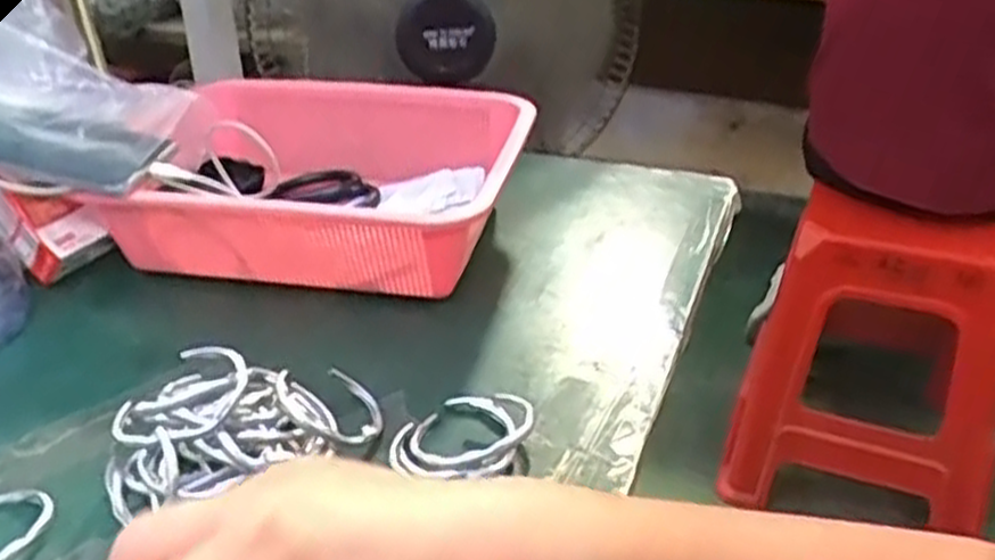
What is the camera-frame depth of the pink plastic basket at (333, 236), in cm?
65.5
